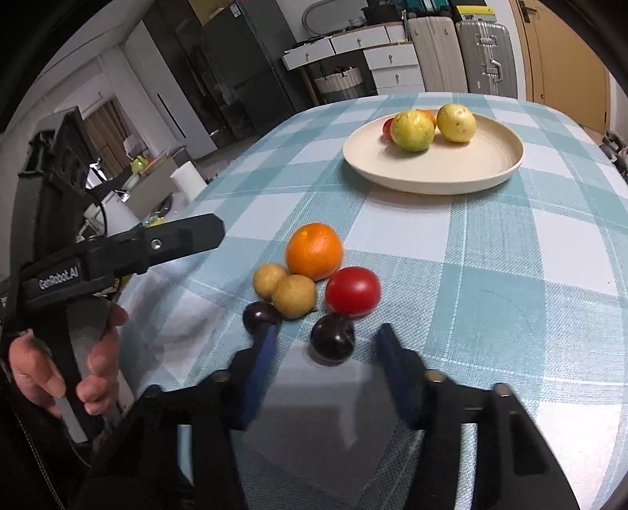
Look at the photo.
Can you tell how far point (203, 163) is from the camera, in inches? Just the number.

100.2

between point (370, 367) and point (190, 150) which is further from camera

point (190, 150)

Depth estimate for point (440, 224), please. Measure in inches. Just the number.

6.4

What's the camera depth reading for point (176, 417), in inches? Just the number.

2.4

Estimate the distance from the camera to point (486, 348). Measure in inches. Just the number.

4.0

Find the depth of point (191, 115). Measure in inches. Just the number.

82.5

How far apart are point (486, 348) and point (176, 417) in real space, point to point, in inches? Just the number.

5.7

